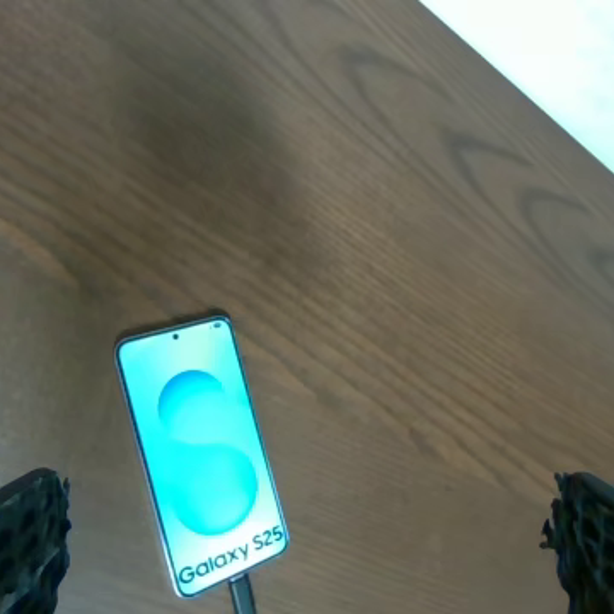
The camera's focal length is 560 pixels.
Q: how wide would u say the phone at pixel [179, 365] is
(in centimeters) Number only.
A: 6.8
